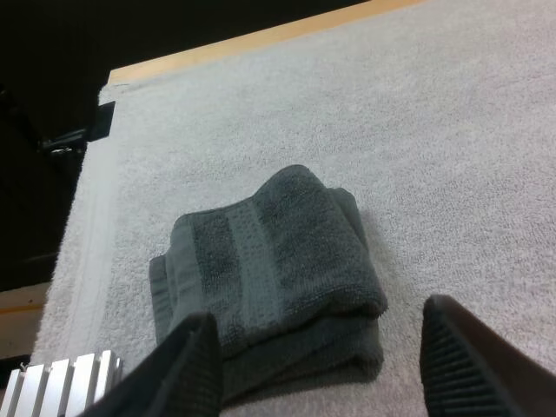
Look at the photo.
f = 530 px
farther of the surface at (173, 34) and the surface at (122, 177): The surface at (173, 34)
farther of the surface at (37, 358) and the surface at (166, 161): The surface at (166, 161)
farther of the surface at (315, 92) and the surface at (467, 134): The surface at (315, 92)
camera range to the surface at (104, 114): 29.2 inches
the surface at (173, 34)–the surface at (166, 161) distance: 16.3 inches
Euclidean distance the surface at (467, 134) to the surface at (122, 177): 15.1 inches
